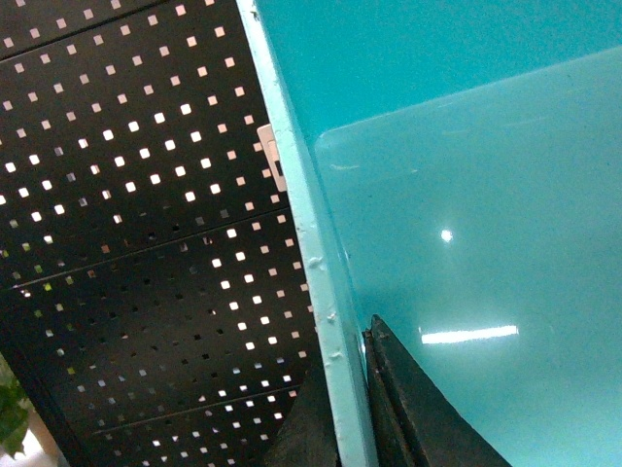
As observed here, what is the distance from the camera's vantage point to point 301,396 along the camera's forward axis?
0.236 ft

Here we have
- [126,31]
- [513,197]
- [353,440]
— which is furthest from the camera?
[126,31]

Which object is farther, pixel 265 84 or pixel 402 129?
pixel 402 129

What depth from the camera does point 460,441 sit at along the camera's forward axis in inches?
2.54

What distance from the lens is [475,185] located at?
0.561ft

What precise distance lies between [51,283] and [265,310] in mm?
321

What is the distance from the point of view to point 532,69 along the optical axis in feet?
0.57

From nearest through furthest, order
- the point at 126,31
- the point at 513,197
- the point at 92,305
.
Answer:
the point at 513,197
the point at 126,31
the point at 92,305

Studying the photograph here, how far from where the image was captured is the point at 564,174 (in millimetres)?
167

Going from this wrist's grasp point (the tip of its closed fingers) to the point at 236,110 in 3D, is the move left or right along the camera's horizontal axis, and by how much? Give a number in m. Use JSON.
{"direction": "left", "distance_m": 0.114}

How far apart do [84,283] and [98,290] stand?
0.02 meters

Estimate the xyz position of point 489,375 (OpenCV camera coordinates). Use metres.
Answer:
(0.069, 0.054, 0.161)

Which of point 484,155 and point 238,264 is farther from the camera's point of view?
point 238,264

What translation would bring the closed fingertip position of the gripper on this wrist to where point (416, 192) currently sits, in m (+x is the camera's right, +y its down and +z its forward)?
(0.034, -0.045, 0.074)

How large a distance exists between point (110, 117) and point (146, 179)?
3.54 inches

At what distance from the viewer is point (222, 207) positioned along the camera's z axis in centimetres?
54.7

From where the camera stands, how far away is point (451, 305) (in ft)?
0.55

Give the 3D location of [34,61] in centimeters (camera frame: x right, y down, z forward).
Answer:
(-34.8, -22.1, 47.8)

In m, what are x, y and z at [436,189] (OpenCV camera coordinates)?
(0.051, -0.024, 0.173)

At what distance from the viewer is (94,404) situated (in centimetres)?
66.8

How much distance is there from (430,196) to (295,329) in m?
0.47

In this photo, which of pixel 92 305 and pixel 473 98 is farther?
pixel 92 305

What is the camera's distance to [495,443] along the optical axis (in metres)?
0.16

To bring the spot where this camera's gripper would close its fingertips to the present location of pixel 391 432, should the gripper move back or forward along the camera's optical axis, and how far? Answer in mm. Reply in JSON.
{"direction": "back", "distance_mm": 27}

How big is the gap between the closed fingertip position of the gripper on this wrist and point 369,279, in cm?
7.0

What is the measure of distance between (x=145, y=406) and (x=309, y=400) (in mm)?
739
